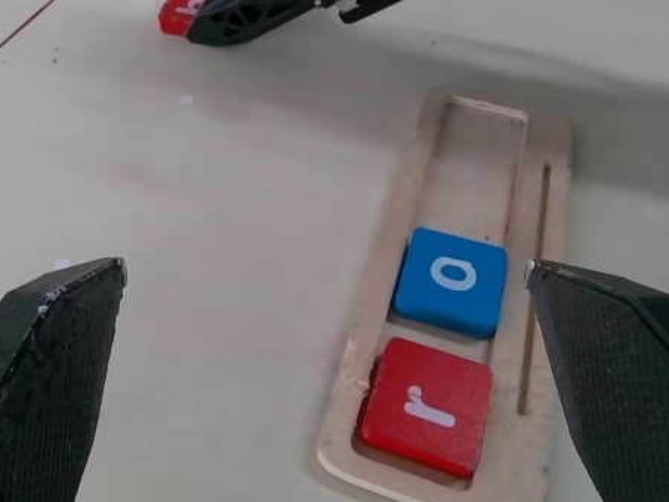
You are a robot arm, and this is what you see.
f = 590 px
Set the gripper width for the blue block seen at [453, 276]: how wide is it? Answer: About 3.2 cm.
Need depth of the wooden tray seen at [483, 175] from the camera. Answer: Depth: 21.5 cm.
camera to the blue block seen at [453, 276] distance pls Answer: The depth is 18.5 cm.
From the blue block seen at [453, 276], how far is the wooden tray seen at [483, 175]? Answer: roughly 5.1 cm
